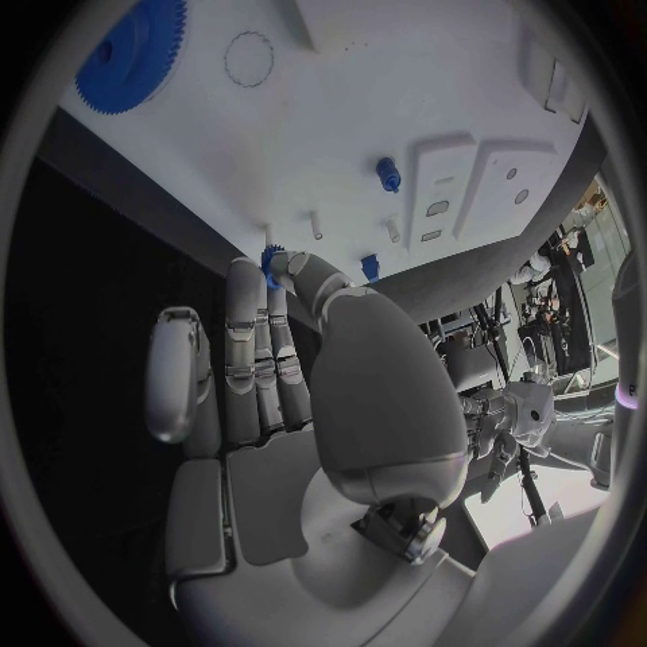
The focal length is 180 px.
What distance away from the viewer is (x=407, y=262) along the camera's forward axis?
0.220 m

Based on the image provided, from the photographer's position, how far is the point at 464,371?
1.165m

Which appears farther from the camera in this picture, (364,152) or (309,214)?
(309,214)

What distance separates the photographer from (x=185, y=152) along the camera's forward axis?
0.220ft

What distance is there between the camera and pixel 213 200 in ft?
0.330

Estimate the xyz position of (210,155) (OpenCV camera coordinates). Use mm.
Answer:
(-60, -75, 75)

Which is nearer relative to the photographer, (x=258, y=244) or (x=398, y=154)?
(x=398, y=154)

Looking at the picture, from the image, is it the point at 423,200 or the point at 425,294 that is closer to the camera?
the point at 423,200

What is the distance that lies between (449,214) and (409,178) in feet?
0.223

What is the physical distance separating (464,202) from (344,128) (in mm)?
136

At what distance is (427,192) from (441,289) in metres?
0.288

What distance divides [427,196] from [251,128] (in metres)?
0.135

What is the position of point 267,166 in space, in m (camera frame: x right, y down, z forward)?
(-0.031, -0.076, 0.092)

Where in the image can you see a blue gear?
(132, 55)

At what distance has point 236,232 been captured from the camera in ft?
0.433

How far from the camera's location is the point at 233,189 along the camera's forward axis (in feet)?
0.323

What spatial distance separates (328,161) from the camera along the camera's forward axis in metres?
0.098

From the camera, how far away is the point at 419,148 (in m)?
0.089
